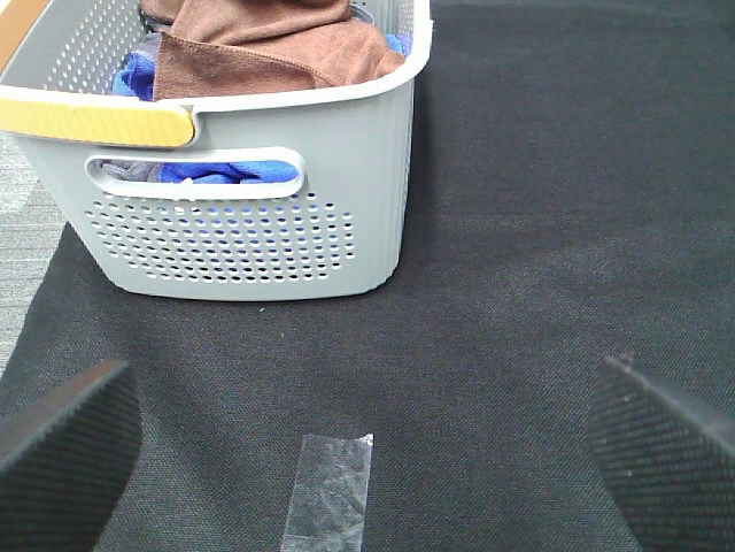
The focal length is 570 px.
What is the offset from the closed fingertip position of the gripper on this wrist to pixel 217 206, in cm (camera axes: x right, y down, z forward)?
(-8.8, -5.8, 21.7)

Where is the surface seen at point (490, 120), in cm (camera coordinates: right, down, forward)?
(12.2, -12.7, 55.4)

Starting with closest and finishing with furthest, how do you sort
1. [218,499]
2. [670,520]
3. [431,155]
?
[670,520] < [218,499] < [431,155]

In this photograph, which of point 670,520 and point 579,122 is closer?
point 670,520

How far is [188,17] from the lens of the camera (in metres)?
0.494

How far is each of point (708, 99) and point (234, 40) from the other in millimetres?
455

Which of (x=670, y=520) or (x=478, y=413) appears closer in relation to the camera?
(x=670, y=520)

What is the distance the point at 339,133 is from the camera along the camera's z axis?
29.9 cm

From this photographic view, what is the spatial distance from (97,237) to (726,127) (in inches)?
21.53

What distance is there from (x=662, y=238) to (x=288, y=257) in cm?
29.6

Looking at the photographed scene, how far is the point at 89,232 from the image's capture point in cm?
37.5

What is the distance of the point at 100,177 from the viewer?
0.327 meters

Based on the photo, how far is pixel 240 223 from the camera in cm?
35.1

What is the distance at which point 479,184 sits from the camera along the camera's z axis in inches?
19.64

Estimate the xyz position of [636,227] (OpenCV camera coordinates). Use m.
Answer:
(0.219, -0.019, 0.462)

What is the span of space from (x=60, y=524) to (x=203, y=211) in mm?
263

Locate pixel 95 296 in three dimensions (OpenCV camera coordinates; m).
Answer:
(-0.206, 0.035, 0.437)

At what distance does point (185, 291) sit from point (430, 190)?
0.221m

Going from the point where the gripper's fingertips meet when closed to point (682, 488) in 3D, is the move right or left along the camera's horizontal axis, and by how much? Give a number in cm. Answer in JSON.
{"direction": "right", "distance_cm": 5.1}

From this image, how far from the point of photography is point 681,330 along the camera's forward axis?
40.0 centimetres

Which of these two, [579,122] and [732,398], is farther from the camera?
[579,122]

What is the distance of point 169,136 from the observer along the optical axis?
0.936 ft

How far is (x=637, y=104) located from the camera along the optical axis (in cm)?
56.0

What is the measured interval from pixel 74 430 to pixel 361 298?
33.6 cm

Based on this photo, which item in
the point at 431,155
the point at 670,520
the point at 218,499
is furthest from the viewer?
the point at 431,155

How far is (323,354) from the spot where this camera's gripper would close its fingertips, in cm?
28.3

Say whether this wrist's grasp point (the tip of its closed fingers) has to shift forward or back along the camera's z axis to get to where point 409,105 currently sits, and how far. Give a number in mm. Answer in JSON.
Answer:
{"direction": "forward", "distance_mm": 198}
